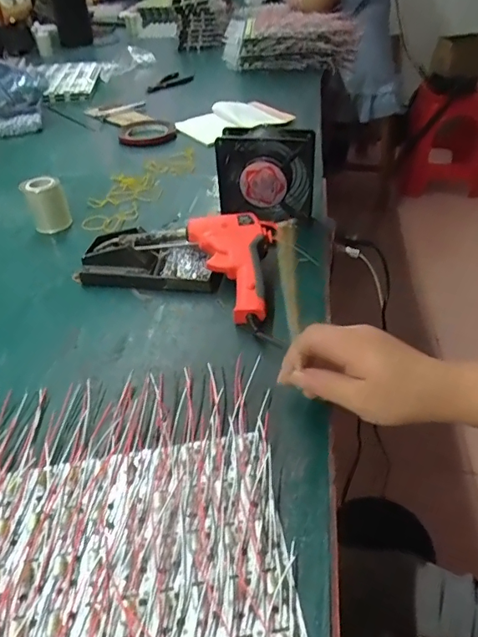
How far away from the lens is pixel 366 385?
35.9 centimetres

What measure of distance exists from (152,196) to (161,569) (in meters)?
0.568

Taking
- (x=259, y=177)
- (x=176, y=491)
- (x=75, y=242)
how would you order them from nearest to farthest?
(x=176, y=491)
(x=259, y=177)
(x=75, y=242)

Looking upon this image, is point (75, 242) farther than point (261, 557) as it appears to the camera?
Yes

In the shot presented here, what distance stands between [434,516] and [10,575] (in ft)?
4.674

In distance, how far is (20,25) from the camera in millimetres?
1728

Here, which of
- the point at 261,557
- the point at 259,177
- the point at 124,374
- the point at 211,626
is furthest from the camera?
the point at 259,177

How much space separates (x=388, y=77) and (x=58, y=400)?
7.407ft

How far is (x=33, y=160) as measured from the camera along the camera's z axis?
37.62 inches

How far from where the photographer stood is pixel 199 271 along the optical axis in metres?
0.569

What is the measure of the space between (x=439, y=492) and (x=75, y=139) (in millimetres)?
1361

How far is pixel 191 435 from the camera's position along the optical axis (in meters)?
0.404

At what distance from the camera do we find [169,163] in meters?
0.843

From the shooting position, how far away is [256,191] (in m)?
0.631

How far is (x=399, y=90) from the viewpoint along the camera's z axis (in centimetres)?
226.8

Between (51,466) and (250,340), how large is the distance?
213 mm

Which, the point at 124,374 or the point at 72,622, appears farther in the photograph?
the point at 124,374

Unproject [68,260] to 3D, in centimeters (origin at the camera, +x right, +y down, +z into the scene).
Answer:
(-22.3, -7.6, 63.5)

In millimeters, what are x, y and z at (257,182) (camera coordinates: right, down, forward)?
(24, -174, 621)

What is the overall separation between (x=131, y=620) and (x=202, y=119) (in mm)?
925

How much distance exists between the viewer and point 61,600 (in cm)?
30.7

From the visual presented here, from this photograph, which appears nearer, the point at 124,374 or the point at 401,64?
the point at 124,374

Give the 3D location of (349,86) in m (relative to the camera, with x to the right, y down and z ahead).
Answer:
(0.446, -0.934, 1.947)
